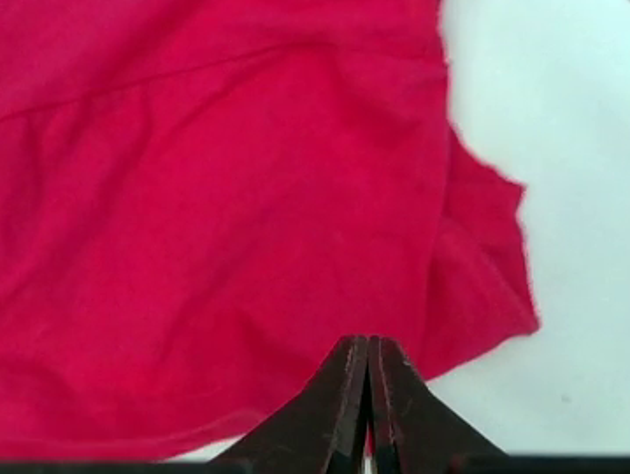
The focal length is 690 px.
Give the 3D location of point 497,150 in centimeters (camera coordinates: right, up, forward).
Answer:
(8.2, 3.9, 30.7)

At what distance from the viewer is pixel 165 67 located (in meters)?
0.287

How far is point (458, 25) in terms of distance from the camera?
304 mm

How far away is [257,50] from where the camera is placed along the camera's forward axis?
0.290 m

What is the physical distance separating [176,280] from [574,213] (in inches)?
7.09

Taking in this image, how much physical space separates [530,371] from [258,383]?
125 millimetres

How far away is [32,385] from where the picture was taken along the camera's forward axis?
0.276m

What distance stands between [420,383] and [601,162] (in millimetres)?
241

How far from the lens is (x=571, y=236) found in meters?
0.312

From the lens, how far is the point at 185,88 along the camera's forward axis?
288 millimetres

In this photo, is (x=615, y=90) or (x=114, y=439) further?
(x=615, y=90)

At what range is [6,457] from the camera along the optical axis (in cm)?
27.0

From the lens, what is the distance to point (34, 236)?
0.281 m

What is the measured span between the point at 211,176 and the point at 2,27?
0.098 meters

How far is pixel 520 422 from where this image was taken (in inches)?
12.23

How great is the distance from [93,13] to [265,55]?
0.225 ft

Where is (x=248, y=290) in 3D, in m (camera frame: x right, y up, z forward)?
(-0.027, -0.022, 0.289)

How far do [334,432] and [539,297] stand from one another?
243mm

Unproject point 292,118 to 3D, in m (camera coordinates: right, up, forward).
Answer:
(-0.009, 0.050, 0.294)

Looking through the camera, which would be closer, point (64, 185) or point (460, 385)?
point (64, 185)
